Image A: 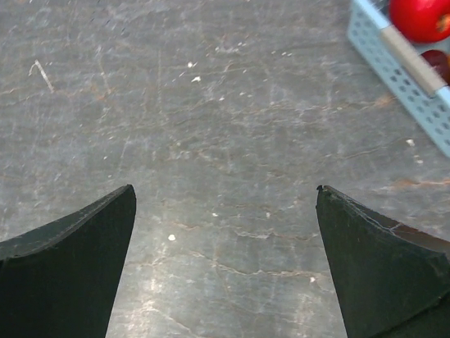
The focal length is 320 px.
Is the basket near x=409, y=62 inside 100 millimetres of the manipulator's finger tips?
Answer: no
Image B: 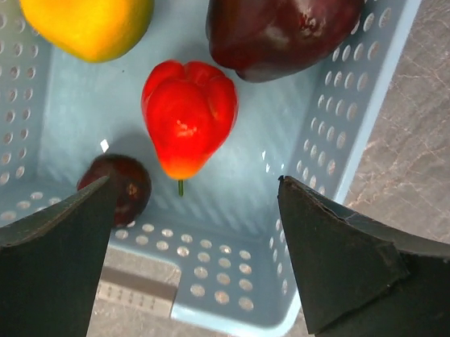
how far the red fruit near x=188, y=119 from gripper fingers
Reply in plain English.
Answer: It measures 37 millimetres.
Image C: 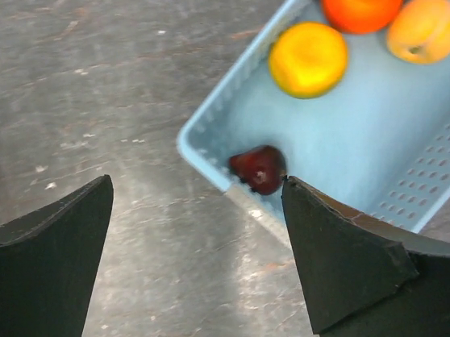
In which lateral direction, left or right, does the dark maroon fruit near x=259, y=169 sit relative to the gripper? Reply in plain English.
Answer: Right, I think.
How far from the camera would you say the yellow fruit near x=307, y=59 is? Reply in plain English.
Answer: Estimated at 296 millimetres.
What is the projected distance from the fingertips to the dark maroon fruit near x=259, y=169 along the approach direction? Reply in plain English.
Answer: That'd be 95 millimetres.
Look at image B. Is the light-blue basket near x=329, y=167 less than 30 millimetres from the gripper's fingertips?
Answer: no
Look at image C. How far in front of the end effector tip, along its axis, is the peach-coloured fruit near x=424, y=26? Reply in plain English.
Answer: About 187 millimetres, forward only.
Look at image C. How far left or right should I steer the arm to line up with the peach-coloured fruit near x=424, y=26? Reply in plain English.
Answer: I'd say 213 millimetres right.
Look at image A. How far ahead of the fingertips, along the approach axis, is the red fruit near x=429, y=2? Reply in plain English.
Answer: 244 millimetres from the fingertips.
